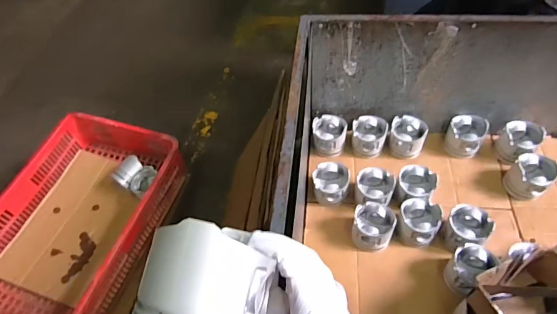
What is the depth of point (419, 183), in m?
0.93
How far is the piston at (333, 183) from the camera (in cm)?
99.2
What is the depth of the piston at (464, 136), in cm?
104.1
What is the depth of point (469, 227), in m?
0.85
